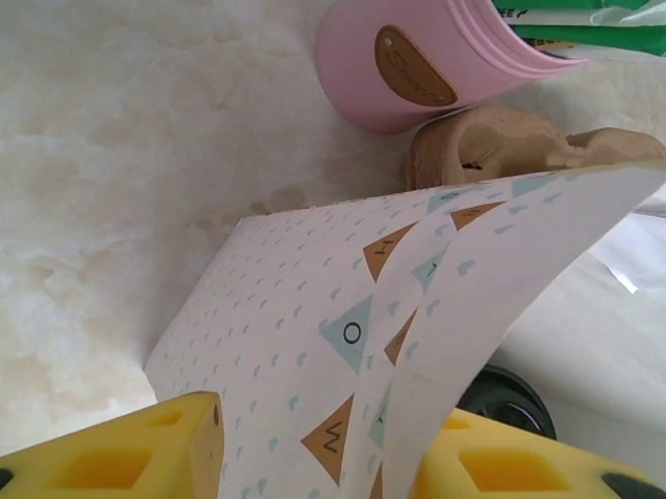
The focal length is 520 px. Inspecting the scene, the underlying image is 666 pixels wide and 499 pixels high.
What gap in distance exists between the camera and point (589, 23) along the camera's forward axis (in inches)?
7.65

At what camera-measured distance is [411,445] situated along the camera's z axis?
7.8 cm

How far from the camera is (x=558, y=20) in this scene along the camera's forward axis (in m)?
0.206

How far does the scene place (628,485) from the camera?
6.5 cm

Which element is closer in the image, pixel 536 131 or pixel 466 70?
pixel 466 70

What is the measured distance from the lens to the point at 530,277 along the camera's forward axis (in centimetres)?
8.2

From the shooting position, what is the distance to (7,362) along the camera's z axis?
0.889 ft

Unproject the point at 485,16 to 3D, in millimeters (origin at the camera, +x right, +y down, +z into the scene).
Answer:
(67, -103, 229)

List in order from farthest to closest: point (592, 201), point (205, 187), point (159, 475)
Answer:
point (205, 187) → point (592, 201) → point (159, 475)

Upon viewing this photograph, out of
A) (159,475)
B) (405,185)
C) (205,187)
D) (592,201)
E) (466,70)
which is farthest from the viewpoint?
(405,185)

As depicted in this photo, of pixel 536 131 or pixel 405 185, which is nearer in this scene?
pixel 536 131

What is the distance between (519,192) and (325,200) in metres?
0.260

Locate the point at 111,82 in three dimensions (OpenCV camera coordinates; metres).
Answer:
(-0.131, -0.099, 0.297)

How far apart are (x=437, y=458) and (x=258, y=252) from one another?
175 millimetres

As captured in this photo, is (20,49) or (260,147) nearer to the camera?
(20,49)

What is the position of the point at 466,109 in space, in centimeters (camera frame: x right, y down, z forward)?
(8.1, -8.5, 31.8)

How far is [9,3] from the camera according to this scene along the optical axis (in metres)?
0.273

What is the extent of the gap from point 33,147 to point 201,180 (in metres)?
0.096

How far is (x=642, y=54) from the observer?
0.196 meters

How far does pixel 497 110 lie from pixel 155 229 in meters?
0.220

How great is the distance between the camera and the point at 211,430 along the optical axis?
3.31 inches

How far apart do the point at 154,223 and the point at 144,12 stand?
0.129m

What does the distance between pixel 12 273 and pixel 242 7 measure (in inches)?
8.51
